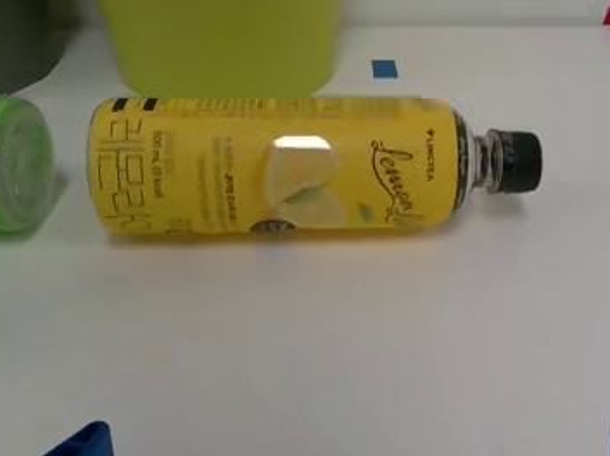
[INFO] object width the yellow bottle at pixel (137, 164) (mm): 59
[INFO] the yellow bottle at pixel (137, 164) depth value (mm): 288
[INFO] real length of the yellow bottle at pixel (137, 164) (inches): 8.0
